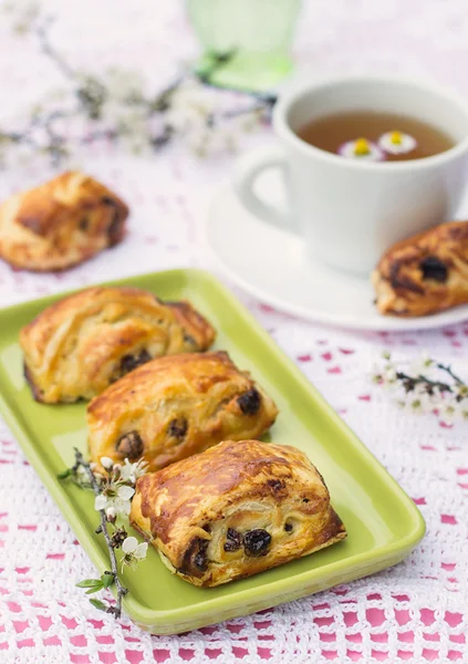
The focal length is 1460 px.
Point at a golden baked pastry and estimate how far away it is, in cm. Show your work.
Location: (236, 511)
Opposite edges: (132, 520), (329, 502)
Size in the image = √((329 − 132)² + (520 − 502)²) = 198 px
Physical size ≈ 7.5 cm
Depth = focal length × physical size ÷ size in the image = 1460 × 7.5 ÷ 198 = 55.3 cm
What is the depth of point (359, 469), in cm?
59.3
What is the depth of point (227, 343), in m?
0.666
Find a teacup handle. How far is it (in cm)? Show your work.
Location: (248, 182)
Opposite edges: (252, 151), (273, 225)
Size in the image = √((273 − 252)² + (225 − 151)²) = 77 px
Physical size ≈ 3.7 cm
Depth = focal length × physical size ÷ size in the image = 1460 × 3.7 ÷ 77 = 70.2 cm
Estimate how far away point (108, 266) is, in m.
0.733
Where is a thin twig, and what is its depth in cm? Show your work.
Location: (104, 531)
Opposite edges: (75, 447), (120, 615)
Size in the image = √((120 − 75)² + (615 − 447)²) = 174 px
Physical size ≈ 6.7 cm
Depth = focal length × physical size ÷ size in the image = 1460 × 6.7 ÷ 174 = 56.2 cm
